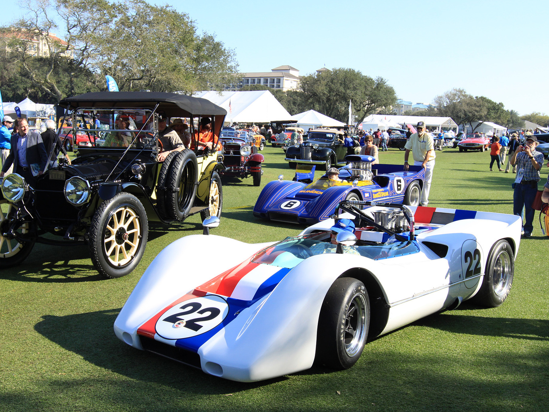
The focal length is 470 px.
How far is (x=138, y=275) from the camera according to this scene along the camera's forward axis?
551 cm

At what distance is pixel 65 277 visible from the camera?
17.8ft

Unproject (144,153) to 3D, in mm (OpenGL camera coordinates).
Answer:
(-1948, 778, -6939)

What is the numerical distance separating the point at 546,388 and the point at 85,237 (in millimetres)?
4482

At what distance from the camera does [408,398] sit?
2.88 meters

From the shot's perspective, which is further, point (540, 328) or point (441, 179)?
point (441, 179)

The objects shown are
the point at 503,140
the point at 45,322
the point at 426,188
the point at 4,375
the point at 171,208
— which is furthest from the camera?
the point at 503,140

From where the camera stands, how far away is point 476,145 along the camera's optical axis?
40.3m

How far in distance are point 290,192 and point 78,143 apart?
12.9ft

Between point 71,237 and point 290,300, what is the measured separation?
349 cm

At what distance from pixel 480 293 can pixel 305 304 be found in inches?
97.2

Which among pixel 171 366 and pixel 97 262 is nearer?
pixel 171 366

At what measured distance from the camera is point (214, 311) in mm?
3297

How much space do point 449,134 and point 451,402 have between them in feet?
174

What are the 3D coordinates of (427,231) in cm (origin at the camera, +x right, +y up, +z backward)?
(155, -26, -478)

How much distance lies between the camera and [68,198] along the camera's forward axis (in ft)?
17.6

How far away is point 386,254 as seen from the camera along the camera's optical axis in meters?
3.96

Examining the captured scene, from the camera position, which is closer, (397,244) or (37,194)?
(397,244)

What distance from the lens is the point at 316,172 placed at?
19.8 meters

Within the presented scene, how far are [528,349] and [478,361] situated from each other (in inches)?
22.9

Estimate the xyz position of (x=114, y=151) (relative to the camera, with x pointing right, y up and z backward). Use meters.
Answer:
(-2.40, 0.82, -6.93)

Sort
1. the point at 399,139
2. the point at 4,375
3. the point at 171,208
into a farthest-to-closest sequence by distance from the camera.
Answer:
1. the point at 399,139
2. the point at 171,208
3. the point at 4,375

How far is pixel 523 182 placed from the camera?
8.77 metres
